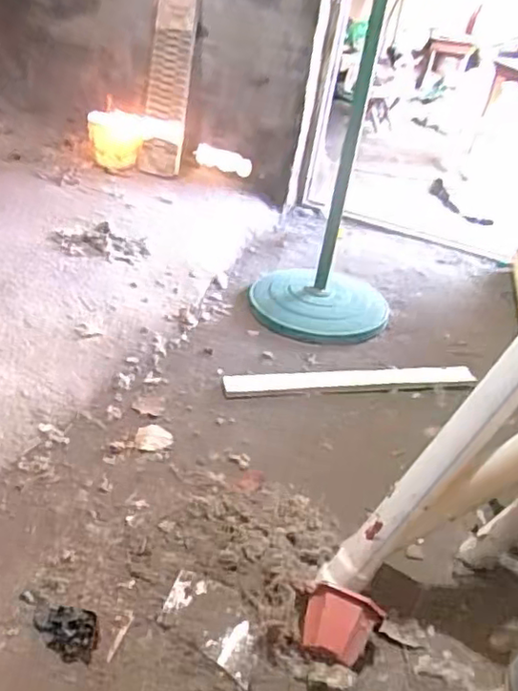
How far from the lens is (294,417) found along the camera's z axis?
1.429m

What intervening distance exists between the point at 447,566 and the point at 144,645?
564 millimetres

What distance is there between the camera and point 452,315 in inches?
73.98

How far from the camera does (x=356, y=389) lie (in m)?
1.523

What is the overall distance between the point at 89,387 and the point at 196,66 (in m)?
1.316

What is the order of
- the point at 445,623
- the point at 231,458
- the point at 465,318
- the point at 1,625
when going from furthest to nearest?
the point at 465,318 > the point at 231,458 > the point at 445,623 > the point at 1,625

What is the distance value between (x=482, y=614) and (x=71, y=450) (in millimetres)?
816

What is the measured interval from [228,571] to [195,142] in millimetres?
1666

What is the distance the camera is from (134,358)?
1.521 meters

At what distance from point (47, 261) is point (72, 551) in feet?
3.075

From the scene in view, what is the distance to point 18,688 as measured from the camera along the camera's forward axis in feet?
2.791

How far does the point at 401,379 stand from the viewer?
1.556 metres

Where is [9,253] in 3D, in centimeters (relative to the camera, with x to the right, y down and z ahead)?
(-73.4, -27.0, 173.6)

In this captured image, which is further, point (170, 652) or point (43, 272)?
point (43, 272)

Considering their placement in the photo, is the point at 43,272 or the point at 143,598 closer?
the point at 143,598

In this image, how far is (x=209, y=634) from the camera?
0.957 metres

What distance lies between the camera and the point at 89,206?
201.1 centimetres

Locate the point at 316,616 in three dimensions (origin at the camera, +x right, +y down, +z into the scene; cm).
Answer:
(8.3, 41.4, 95.8)

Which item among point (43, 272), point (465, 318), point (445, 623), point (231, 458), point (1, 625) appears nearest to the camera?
point (1, 625)

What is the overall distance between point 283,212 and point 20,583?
157.3 centimetres

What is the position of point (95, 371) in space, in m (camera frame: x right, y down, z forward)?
(-0.397, 0.064, 1.454)

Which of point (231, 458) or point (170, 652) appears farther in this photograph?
point (231, 458)

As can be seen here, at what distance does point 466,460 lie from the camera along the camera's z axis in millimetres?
976
